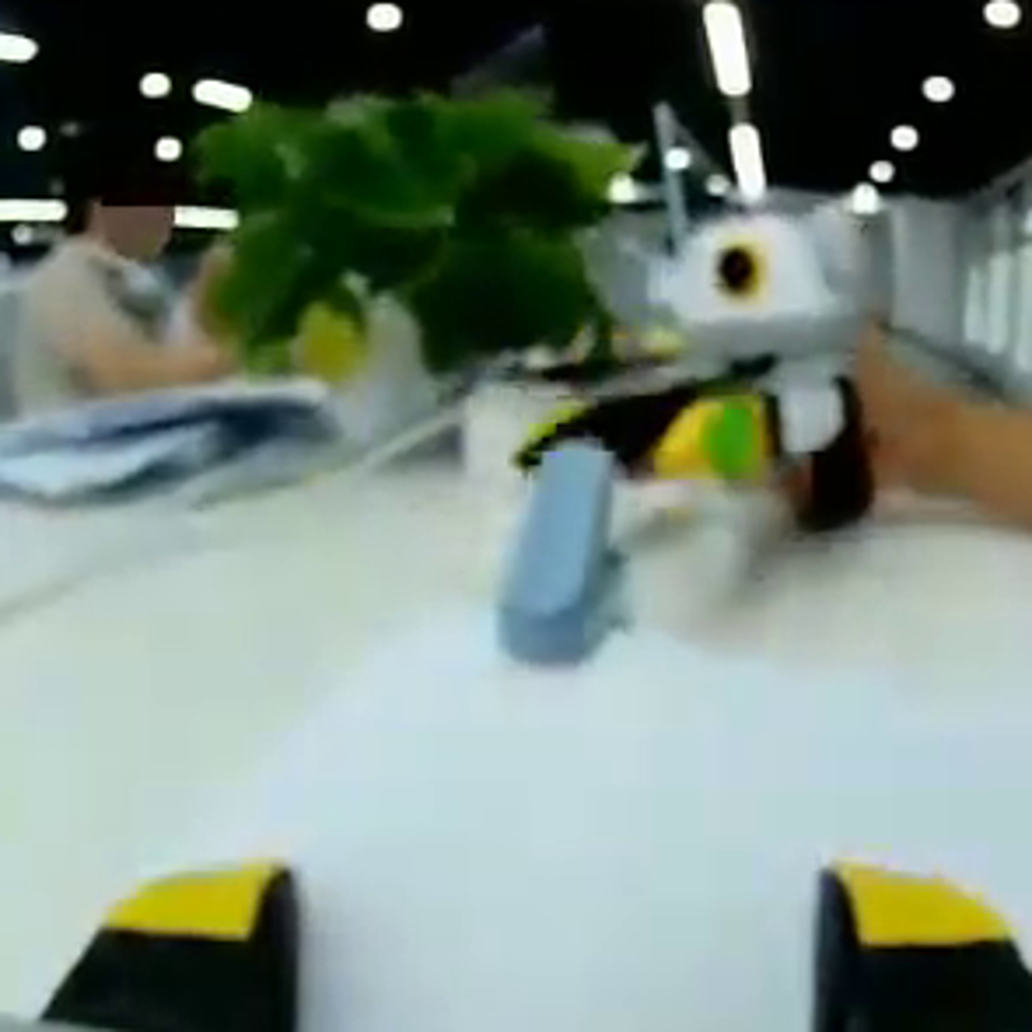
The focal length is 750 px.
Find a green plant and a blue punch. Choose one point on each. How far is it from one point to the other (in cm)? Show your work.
Green plant: pixel (449, 208), depth ≈ 37.5 cm
Blue punch: pixel (564, 575), depth ≈ 18.5 cm
Gap in the image plane ≈ 19.9 cm
Depth gap = 37.5 - 18.5 = 19.0 cm
Distance = √(gap in the image plane² + depth gap²) = √(19.9² + 19.0²) = 27.5 cm
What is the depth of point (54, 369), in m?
1.111
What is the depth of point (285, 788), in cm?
14.8
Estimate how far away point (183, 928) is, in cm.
7.9
